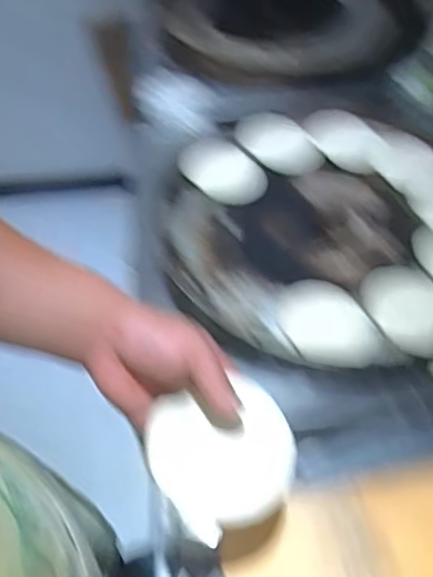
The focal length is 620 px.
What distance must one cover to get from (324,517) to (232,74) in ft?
2.623

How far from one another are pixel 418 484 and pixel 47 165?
5.127 ft

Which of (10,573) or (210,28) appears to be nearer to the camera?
(10,573)

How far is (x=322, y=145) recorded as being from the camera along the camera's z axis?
3.267ft

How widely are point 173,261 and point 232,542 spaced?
426 millimetres

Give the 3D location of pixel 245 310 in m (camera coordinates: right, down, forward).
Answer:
(0.038, 0.028, 0.808)

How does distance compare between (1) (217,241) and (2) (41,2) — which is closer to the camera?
(1) (217,241)

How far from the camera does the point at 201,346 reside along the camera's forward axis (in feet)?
1.502

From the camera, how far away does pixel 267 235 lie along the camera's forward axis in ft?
2.945

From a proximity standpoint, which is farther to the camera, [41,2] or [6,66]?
[6,66]

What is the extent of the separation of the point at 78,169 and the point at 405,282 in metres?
1.257

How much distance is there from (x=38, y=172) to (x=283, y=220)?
117.1cm

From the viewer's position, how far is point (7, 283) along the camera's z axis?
1.486 feet

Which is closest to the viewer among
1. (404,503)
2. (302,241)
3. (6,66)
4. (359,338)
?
(404,503)

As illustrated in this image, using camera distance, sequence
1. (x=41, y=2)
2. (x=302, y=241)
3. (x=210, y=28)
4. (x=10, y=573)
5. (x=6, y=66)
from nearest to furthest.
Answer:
(x=10, y=573), (x=302, y=241), (x=210, y=28), (x=41, y=2), (x=6, y=66)

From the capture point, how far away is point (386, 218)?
3.010 ft

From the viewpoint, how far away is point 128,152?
5.749 feet

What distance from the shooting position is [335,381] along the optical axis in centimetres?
72.9

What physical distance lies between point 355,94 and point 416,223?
317mm

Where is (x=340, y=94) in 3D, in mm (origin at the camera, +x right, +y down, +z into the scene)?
(216, -337, 1088)

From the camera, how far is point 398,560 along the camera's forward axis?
0.524 m

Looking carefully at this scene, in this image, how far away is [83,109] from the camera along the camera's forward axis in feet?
5.651

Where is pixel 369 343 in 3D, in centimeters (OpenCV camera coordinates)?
(19.3, 6.9, 77.5)
